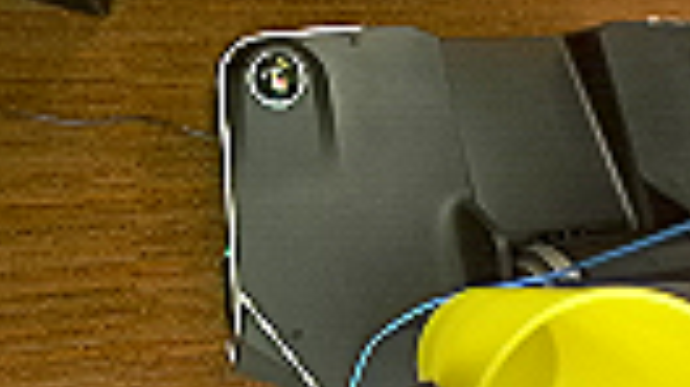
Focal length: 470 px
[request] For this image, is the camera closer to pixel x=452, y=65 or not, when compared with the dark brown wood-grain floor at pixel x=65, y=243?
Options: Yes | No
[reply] Yes
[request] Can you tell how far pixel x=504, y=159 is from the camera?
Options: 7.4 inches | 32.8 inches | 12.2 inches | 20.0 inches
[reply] 20.0 inches
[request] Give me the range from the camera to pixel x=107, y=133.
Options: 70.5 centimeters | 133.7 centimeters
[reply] 70.5 centimeters
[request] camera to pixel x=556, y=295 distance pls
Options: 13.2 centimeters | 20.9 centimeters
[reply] 13.2 centimeters
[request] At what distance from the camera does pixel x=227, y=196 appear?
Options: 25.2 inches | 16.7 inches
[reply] 16.7 inches
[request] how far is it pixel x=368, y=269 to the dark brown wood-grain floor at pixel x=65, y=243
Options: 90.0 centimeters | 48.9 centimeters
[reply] 48.9 centimeters
